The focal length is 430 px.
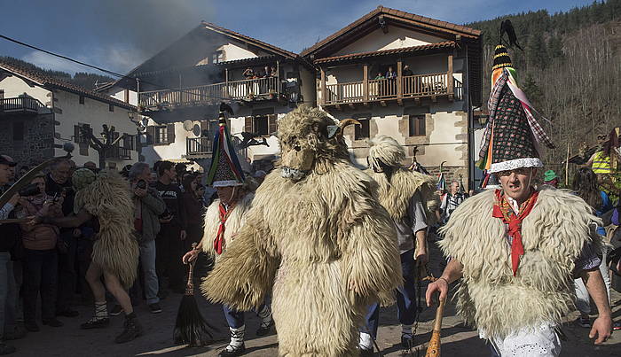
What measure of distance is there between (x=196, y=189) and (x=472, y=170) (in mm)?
17156

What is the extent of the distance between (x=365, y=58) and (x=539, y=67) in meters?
44.6

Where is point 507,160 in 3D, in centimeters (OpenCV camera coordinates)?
(111, -10, 243)

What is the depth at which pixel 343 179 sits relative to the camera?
9.02 ft

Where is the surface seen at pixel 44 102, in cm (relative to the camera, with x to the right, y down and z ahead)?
(-1670, -479, 2711)

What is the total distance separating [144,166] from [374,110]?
17.6 meters

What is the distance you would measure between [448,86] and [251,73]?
1035 centimetres

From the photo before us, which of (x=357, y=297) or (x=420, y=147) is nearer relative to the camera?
(x=357, y=297)

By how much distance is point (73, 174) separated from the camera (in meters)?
5.06

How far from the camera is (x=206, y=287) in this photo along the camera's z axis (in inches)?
119

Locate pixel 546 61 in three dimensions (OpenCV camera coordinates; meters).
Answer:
(31.22, -15.46, 56.97)

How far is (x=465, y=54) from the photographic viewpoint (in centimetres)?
2077

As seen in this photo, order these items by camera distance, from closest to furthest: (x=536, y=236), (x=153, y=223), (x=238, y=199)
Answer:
(x=536, y=236)
(x=238, y=199)
(x=153, y=223)

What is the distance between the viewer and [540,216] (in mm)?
2336

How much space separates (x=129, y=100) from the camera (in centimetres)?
3062

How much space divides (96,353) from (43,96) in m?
27.8

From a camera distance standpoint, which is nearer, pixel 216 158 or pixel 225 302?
pixel 225 302

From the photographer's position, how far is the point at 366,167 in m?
5.02

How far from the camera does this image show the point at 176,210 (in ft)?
22.6

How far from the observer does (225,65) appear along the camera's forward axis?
24000 mm

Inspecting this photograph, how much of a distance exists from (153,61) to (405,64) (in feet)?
45.4

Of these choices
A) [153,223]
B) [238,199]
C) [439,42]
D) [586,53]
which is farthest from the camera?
[586,53]

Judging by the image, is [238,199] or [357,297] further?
[238,199]
